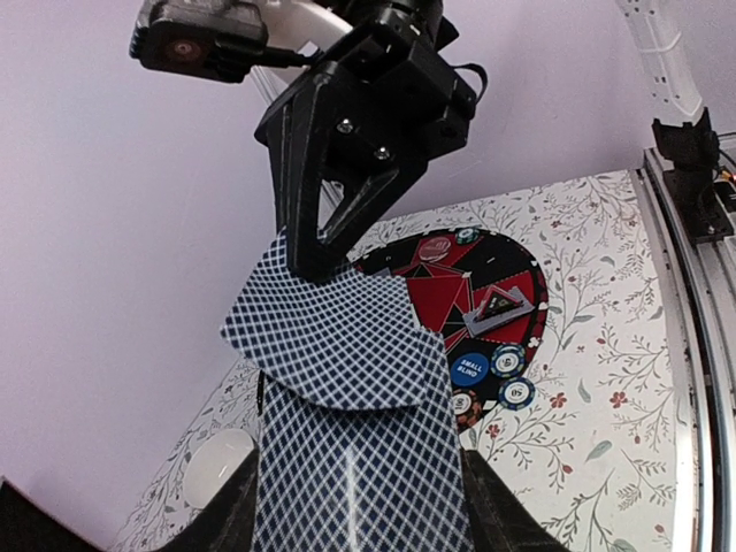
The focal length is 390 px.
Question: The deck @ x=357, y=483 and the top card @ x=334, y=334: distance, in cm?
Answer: 4.9

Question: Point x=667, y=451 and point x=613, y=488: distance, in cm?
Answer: 5.9

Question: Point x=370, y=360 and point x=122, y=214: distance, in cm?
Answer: 62.9

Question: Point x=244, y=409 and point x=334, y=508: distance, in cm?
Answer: 56.5

